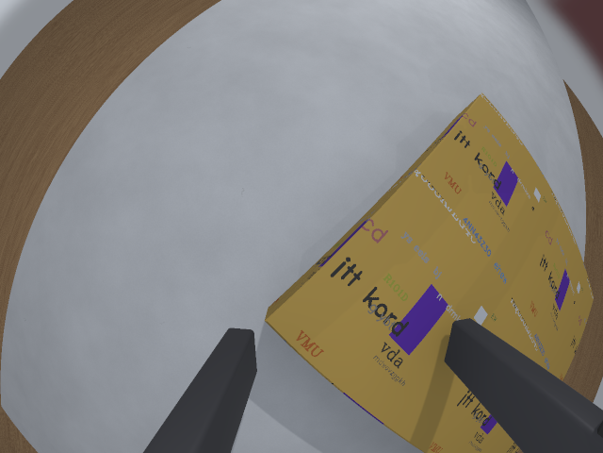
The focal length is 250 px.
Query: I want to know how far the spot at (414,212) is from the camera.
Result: 10.2 centimeters
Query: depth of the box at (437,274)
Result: 9.8 centimeters
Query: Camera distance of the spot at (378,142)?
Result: 15.0 centimeters
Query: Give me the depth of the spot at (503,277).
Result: 10.1 centimeters
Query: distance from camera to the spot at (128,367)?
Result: 10.9 centimeters
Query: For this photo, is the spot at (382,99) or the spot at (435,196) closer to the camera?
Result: the spot at (435,196)
